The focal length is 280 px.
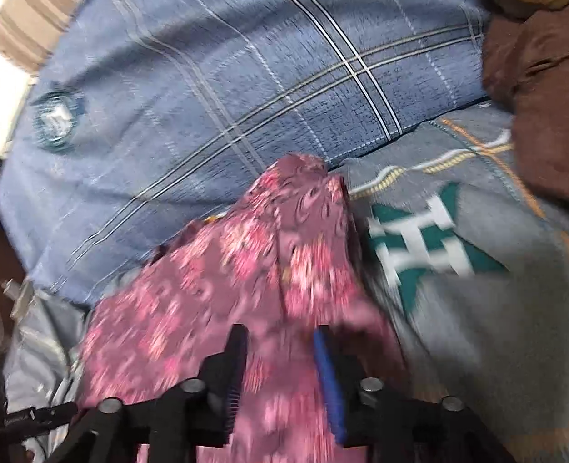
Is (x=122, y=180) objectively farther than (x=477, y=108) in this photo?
Yes

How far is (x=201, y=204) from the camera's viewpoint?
0.349 metres

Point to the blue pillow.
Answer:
[225, 84]

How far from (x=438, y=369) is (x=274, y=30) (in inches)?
11.93

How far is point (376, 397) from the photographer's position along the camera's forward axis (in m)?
0.069

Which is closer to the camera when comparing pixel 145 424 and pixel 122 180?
pixel 145 424

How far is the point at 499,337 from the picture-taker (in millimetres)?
89

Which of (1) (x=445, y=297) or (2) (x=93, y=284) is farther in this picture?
(2) (x=93, y=284)

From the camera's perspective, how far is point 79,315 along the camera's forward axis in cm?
53.1

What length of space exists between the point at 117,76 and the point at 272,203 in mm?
285

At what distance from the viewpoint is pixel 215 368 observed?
0.281 ft

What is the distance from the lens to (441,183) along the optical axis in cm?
16.6

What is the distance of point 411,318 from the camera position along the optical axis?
0.124 m

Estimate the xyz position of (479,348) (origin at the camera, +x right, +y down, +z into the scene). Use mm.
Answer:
(86, 48, 93)

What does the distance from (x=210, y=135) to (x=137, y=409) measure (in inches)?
11.50

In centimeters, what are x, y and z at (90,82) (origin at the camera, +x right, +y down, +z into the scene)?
(-26.9, -22.1, 28.4)

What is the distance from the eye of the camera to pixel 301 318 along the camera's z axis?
0.148m

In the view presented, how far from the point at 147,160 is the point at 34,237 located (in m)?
0.443
